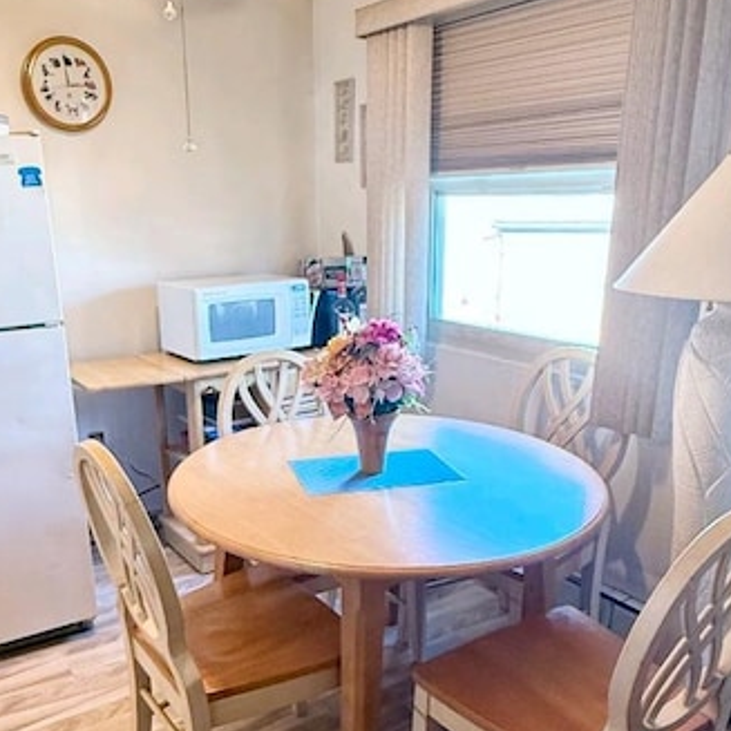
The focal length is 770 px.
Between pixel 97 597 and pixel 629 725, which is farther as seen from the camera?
pixel 97 597

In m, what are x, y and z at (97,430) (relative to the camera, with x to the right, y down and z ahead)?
(-1.16, 0.29, 3.20)

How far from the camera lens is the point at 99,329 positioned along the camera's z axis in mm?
3169

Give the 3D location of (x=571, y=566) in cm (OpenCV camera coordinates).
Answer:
(59, 59, 223)

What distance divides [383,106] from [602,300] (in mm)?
1190

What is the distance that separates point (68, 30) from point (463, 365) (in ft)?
6.53

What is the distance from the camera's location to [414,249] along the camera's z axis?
306 cm

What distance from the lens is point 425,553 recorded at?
1539 millimetres

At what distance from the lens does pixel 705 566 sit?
1.21m

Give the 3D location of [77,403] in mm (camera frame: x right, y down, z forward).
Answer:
(-1230, 169, 3151)

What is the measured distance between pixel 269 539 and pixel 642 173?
1447mm

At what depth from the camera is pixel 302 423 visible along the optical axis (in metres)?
2.37

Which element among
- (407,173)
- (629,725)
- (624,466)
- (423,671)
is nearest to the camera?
(629,725)

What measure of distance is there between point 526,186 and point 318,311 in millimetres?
1011

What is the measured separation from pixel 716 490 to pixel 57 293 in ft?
6.26

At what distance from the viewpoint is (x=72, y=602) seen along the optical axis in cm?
247

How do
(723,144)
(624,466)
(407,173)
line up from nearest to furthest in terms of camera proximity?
(723,144) < (624,466) < (407,173)

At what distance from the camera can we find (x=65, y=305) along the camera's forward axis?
3079 millimetres

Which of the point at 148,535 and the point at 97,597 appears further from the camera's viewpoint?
the point at 97,597

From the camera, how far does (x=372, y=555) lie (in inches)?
60.1

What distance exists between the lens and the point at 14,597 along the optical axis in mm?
2353

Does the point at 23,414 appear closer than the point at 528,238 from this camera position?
Yes

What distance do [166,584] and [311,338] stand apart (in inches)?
79.2
